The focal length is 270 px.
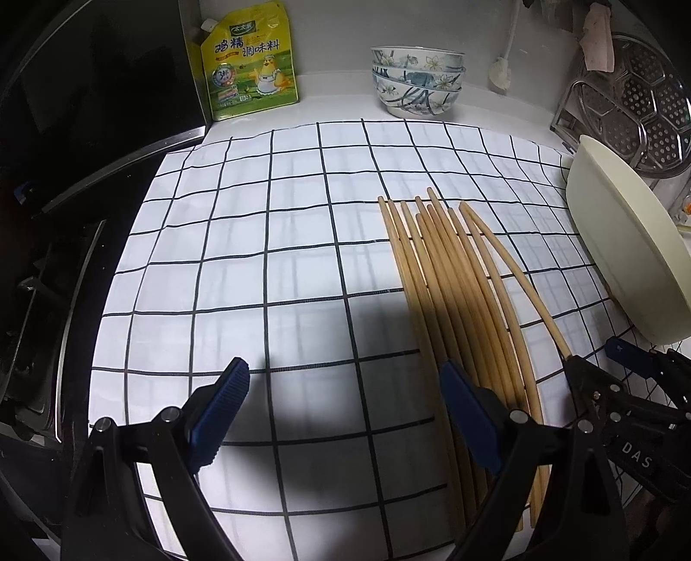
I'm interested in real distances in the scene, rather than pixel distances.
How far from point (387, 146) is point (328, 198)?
0.10 meters

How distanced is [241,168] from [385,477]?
259 mm

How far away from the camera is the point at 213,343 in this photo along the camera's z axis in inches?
5.43

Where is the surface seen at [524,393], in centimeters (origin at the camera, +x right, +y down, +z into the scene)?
(10.7, 6.2, 12.3)

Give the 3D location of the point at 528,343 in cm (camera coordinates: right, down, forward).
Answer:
(12.2, 3.6, 14.2)

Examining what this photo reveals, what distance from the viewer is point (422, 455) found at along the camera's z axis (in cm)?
11.2

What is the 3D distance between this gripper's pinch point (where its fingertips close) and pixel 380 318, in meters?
0.03

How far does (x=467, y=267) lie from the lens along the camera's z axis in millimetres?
165

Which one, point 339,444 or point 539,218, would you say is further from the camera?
point 539,218

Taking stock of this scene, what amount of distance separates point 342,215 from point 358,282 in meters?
0.06

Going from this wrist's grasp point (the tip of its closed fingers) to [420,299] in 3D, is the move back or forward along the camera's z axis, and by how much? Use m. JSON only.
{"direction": "forward", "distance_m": 0.024}

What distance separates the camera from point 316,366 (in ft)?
0.44

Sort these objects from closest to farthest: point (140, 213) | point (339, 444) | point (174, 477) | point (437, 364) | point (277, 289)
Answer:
point (174, 477), point (339, 444), point (437, 364), point (277, 289), point (140, 213)

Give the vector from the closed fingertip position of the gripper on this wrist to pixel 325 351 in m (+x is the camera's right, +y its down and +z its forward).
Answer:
(-0.010, -0.002, 0.009)

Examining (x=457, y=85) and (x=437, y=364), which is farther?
(x=457, y=85)

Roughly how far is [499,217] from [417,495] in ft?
0.72

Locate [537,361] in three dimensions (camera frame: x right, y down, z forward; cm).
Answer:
(12.6, 4.7, 13.5)

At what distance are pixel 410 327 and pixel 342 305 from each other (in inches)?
1.63

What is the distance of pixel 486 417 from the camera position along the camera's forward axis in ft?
0.22

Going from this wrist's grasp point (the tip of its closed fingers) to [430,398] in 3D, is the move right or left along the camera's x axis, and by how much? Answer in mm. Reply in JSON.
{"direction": "right", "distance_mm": 46}

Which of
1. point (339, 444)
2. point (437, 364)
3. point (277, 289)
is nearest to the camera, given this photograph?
point (339, 444)

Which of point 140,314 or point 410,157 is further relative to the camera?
point 410,157

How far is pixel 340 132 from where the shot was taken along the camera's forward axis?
0.23 metres

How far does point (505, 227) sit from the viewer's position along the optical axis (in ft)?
0.63

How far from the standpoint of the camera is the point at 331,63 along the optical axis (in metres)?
0.29

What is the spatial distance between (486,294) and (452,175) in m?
0.13

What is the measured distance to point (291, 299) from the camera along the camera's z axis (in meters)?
0.15
